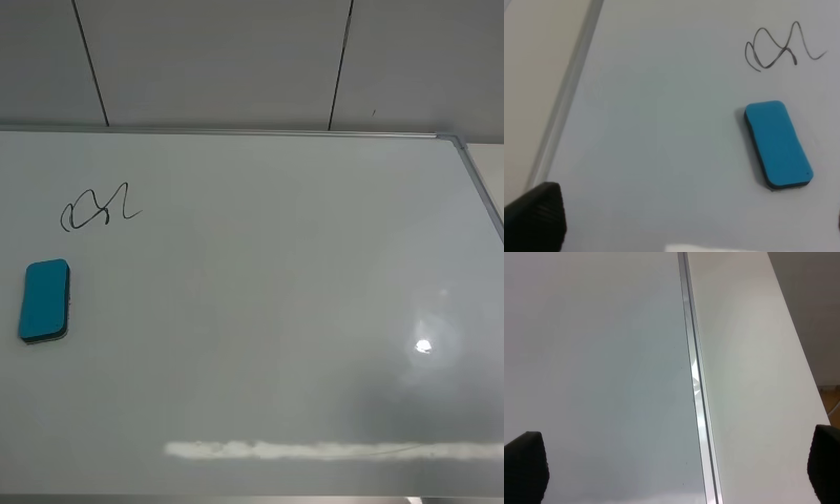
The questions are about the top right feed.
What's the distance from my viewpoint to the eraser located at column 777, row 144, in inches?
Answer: Approximately 13 inches.
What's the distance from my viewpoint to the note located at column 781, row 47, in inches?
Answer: Approximately 17 inches.
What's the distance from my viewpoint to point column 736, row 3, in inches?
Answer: Approximately 18 inches.
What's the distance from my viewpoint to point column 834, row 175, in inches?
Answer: Approximately 13 inches.
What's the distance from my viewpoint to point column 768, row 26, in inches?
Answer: Approximately 17 inches.
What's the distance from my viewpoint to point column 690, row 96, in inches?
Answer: Approximately 15 inches.
